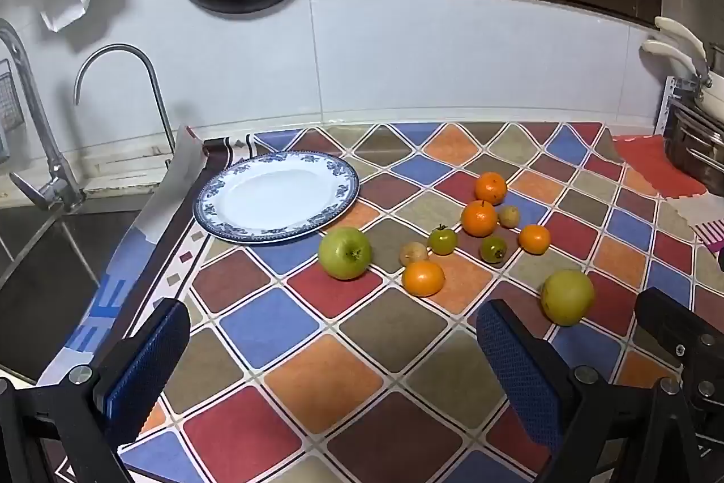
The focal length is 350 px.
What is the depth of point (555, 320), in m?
0.242
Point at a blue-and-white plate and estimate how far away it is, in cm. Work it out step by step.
Pixel: (275, 197)
Opposite edges: (195, 216), (357, 178)
Size in the image = √((357 − 195)² + (216 − 178)²) = 166 px
True size ≈ 21.7 cm
Distance from the camera = focal length × true size / size in the image = 350 × 21.7 / 166 = 45.8 cm
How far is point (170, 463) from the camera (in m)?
0.179
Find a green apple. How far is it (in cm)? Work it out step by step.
Pixel: (344, 251)
Opposite edges: (317, 253), (371, 253)
Size in the image = 371 − 317 = 54 px
True size ≈ 4.9 cm
Distance from the camera = focal length × true size / size in the image = 350 × 4.9 / 54 = 31.8 cm
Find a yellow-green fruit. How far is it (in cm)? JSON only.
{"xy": [568, 294], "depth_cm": 23.3}
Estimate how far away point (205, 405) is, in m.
0.224
